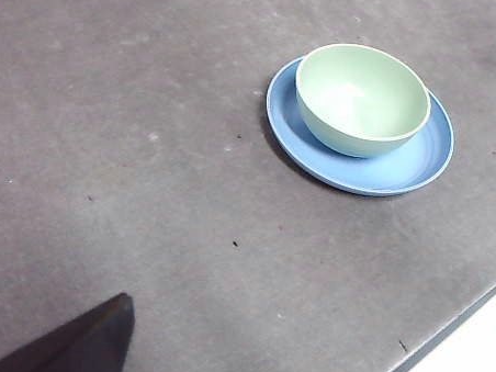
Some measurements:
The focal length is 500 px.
> Along the gripper's forward direction, how far do the fingertips have left to the plate at 410,167? A rough figure will do.
38 cm
> Looking down the gripper's axis, how far ahead of the tips is the bowl at 363,102? A rough figure will do.
44 cm
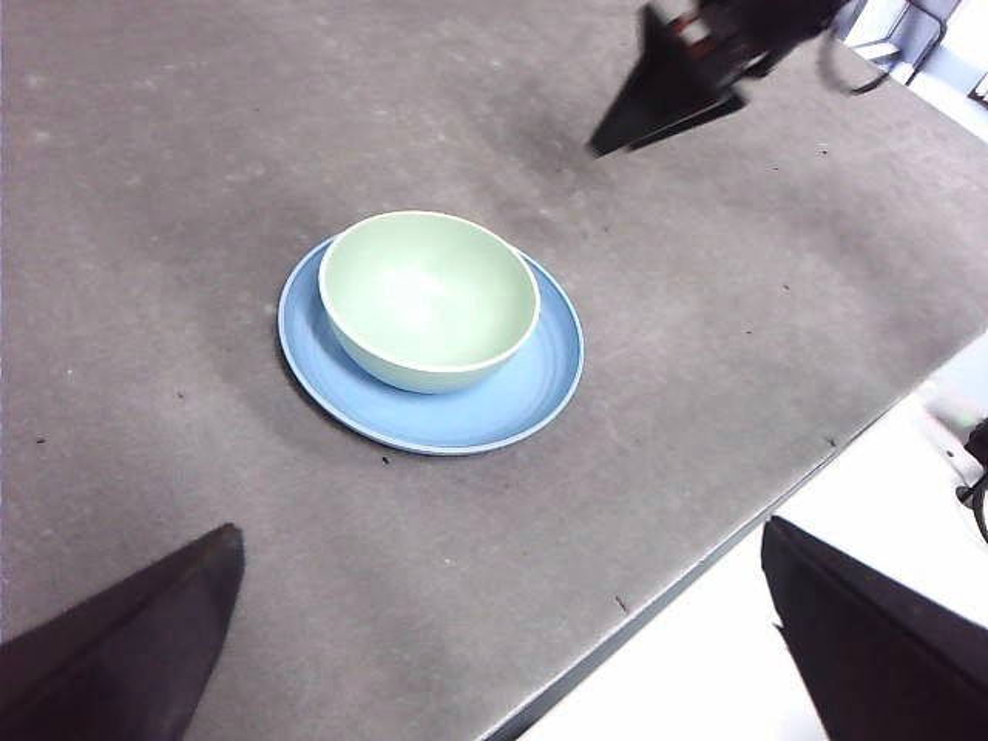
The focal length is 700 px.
> Along the gripper's forward direction, how far do the fingertips have left to the plate at 482,417? A rough figure will do.
30 cm
> Looking down the gripper's axis, how far ahead of the tips is the bowl at 429,300? A rough figure will do.
38 cm
